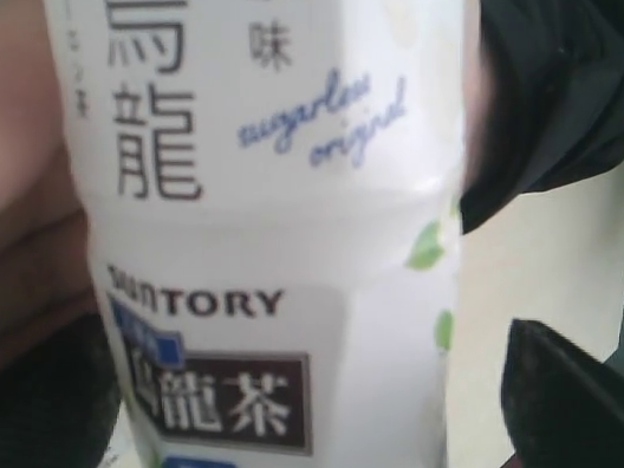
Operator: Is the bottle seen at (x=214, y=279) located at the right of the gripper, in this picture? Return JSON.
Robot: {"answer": false}
